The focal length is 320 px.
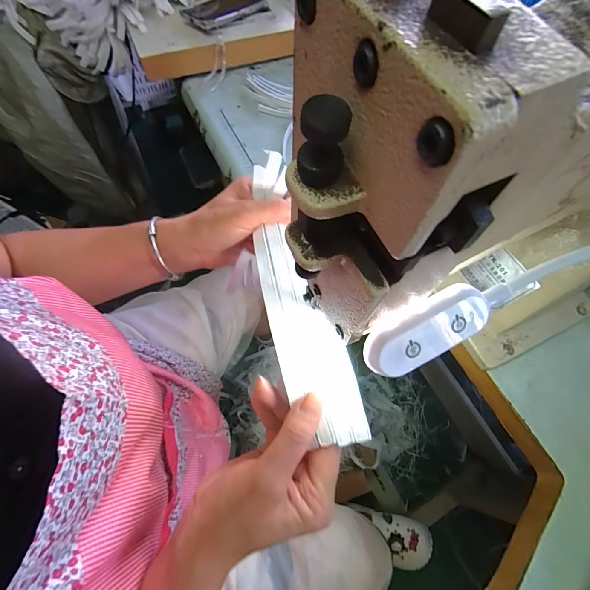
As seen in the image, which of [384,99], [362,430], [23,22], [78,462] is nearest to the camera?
[384,99]

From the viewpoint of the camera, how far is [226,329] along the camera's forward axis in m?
0.570

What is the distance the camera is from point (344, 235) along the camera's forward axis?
0.128 metres

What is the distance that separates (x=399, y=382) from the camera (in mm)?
1106

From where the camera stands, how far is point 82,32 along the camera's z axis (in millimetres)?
554

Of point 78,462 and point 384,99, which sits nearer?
point 384,99

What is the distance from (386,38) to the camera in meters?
0.065

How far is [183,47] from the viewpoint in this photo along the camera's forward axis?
54.9cm

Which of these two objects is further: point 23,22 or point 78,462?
point 23,22

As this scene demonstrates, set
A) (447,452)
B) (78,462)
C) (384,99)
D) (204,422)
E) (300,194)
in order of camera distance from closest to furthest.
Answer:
(384,99) → (300,194) → (78,462) → (204,422) → (447,452)

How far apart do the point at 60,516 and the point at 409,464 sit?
1047 mm

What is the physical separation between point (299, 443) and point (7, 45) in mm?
799

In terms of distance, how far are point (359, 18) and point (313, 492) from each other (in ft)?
0.780

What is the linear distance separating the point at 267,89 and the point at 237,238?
1.330ft

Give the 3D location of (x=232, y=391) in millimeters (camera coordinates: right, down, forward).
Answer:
(-204, 313, 1025)

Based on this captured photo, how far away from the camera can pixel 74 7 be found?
0.523 meters

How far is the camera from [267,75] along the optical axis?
58.7 centimetres

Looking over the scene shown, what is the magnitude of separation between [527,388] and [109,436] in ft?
1.423

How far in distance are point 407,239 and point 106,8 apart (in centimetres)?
76.5

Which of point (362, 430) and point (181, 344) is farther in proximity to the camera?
point (181, 344)

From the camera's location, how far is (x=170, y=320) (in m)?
0.527

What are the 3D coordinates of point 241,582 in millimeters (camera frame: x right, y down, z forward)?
(-65, 347, 381)

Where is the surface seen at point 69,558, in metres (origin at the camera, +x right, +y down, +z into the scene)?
(-0.128, 0.149, 0.179)
